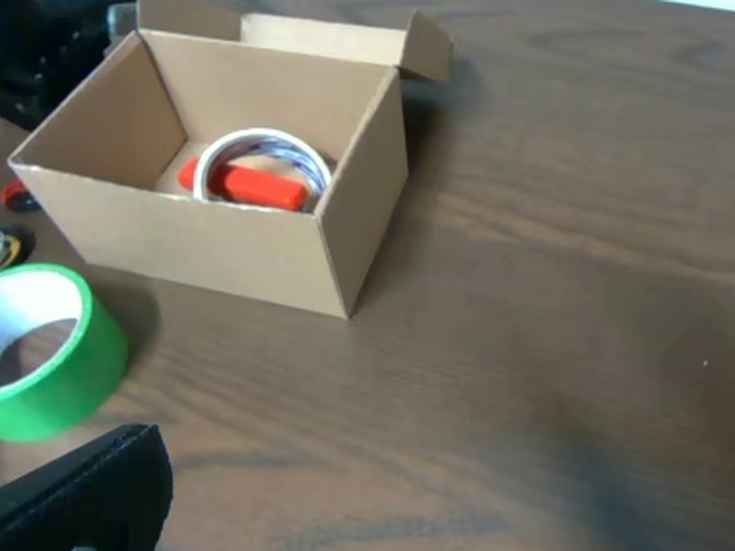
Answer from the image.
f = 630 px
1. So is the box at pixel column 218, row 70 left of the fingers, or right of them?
left
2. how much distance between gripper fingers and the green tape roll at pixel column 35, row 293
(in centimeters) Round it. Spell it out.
thirty-eight centimetres
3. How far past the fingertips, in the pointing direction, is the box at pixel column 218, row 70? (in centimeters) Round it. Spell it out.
thirty-eight centimetres
